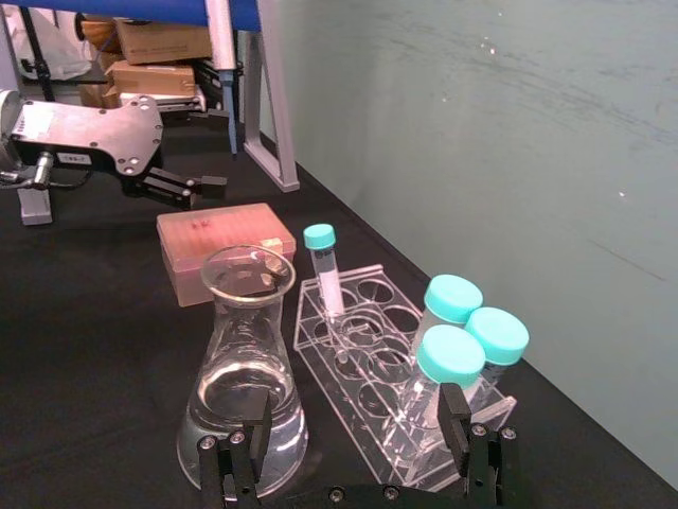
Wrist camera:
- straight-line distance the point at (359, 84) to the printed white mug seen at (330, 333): no printed white mug visible
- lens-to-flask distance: 8.8 inches
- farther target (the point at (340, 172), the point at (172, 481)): the point at (340, 172)
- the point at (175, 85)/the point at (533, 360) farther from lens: the point at (175, 85)
